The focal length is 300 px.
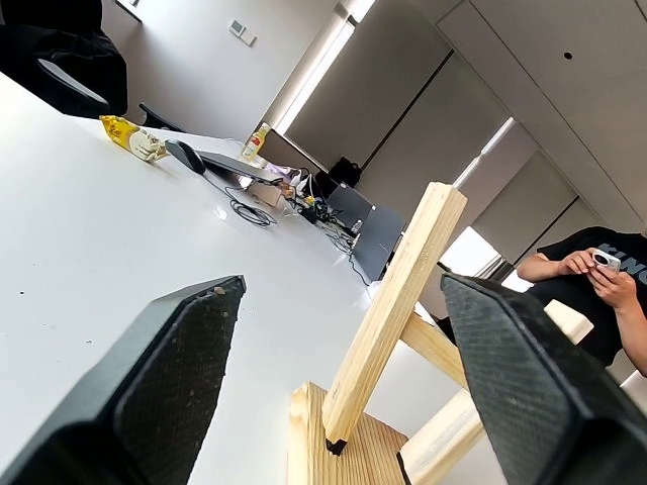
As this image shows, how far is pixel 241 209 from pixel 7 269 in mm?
523

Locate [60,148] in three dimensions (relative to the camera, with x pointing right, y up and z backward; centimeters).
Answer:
(-34.3, 14.4, -38.2)

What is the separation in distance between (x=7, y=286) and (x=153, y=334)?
0.219 metres

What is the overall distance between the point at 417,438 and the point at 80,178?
451 millimetres

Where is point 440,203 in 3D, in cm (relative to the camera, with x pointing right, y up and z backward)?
(7.2, 4.0, -20.9)

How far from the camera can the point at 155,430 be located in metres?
0.055

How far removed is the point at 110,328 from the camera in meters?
0.221

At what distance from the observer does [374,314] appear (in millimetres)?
226

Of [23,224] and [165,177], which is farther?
[165,177]

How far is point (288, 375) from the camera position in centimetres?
31.7

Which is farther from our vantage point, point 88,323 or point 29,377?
point 88,323

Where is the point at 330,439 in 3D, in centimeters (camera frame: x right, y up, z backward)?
(-0.3, -13.2, -23.0)

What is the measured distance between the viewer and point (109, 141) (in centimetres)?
51.2

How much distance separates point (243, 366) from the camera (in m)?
0.281

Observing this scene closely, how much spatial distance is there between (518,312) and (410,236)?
159 millimetres

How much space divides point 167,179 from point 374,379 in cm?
51.5

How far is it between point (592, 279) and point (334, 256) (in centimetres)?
79.6

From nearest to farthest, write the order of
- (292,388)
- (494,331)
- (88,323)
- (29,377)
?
(494,331)
(29,377)
(88,323)
(292,388)

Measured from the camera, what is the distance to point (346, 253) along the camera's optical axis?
1207 millimetres

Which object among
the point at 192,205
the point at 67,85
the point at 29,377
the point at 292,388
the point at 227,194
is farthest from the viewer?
the point at 67,85

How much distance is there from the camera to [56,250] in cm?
24.6

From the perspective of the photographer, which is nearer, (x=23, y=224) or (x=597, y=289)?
(x=23, y=224)

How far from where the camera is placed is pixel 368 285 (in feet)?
3.170
